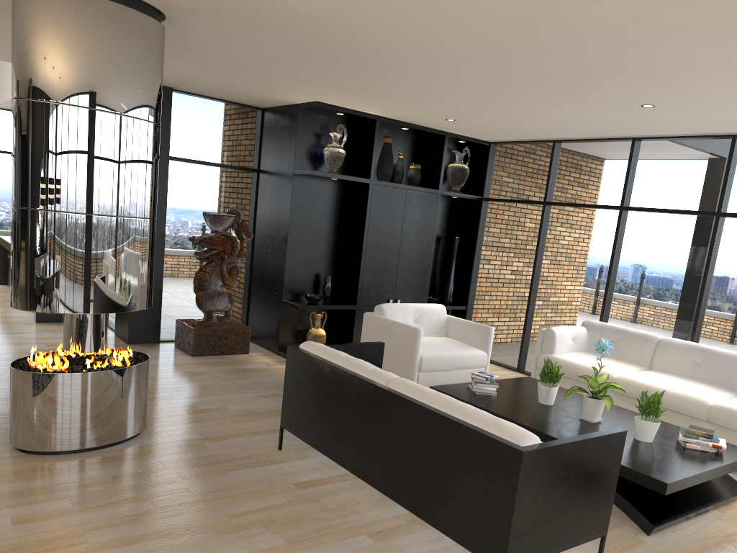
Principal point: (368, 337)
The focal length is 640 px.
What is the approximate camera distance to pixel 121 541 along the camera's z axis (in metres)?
3.06

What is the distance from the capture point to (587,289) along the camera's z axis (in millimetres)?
7006

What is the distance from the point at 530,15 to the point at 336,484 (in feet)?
9.32

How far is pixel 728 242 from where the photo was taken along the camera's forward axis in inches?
230

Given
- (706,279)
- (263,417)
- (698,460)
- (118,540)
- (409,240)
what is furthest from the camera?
(409,240)

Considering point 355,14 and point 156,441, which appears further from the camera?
point 156,441

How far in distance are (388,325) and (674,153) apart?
10.8ft

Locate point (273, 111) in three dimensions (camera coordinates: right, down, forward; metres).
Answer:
(-1.07, -2.55, 7.15)

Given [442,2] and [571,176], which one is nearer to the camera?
[442,2]

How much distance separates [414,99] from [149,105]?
2662mm

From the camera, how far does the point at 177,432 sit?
453 centimetres

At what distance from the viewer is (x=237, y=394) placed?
5588 mm

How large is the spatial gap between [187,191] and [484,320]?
3958 millimetres

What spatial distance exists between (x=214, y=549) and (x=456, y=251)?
5902mm

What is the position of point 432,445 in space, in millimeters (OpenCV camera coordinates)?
(317, 538, 3166)

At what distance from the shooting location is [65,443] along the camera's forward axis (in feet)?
12.8

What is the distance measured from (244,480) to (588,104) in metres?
3.95

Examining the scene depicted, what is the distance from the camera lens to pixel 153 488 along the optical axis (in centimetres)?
363

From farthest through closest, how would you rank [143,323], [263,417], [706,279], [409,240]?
[409,240] > [143,323] > [706,279] > [263,417]

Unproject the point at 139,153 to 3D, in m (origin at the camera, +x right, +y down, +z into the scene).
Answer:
(-1.40, -1.12, 3.89)

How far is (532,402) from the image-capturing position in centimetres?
505

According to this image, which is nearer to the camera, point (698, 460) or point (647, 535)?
point (647, 535)

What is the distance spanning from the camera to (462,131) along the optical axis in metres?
7.39
